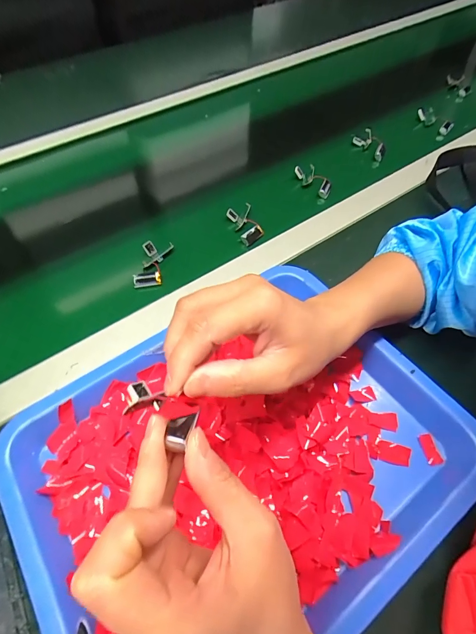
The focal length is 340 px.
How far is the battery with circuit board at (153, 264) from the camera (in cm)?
41.7
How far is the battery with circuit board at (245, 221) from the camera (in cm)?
45.8
